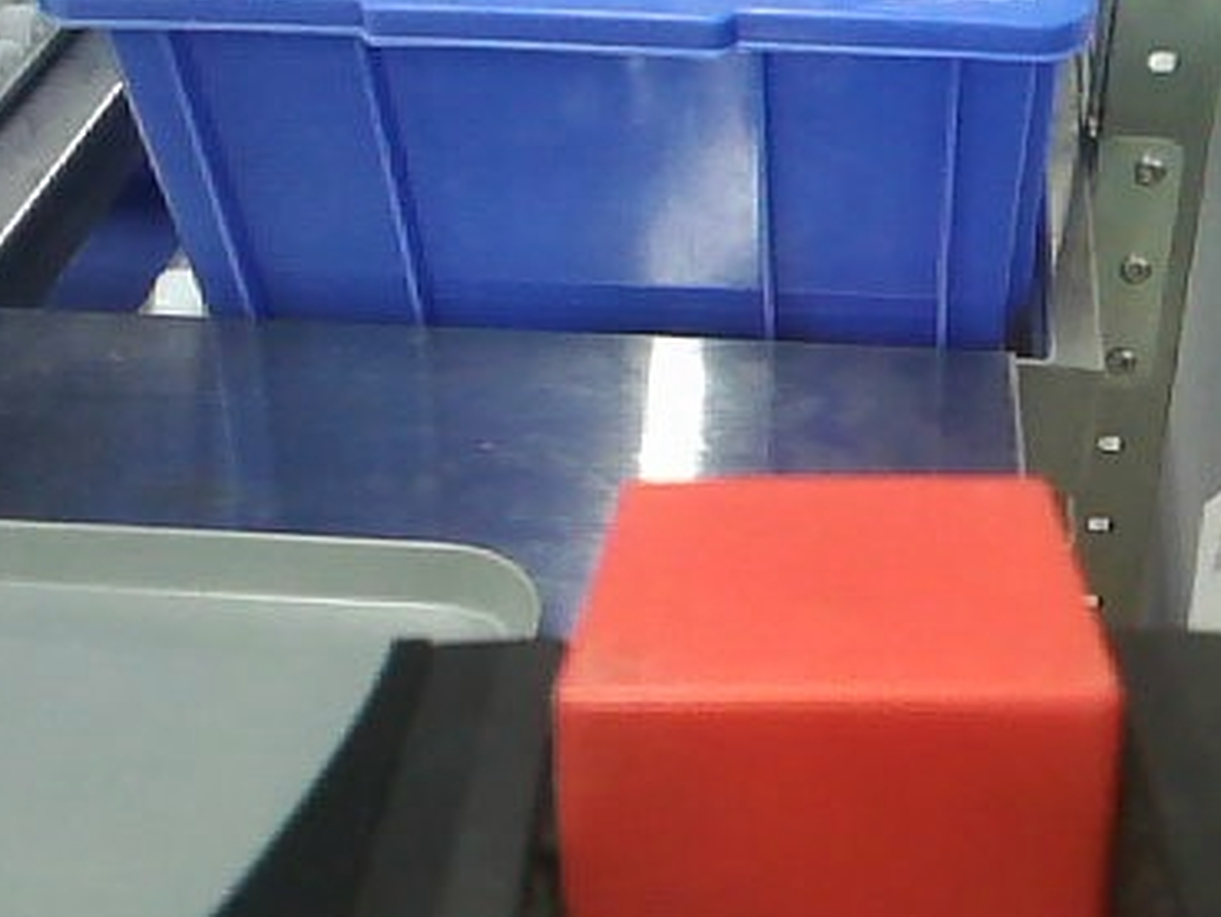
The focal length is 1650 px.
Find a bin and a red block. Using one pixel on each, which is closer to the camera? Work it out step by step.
Bin: pixel (739, 100), depth ≈ 55.2 cm
Red block: pixel (842, 690), depth ≈ 8.9 cm
Depths: 8.9 < 55.2
Closer to the camera: red block
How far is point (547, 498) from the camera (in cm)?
52.6
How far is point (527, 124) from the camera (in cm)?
56.6
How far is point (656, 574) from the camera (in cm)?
10.2
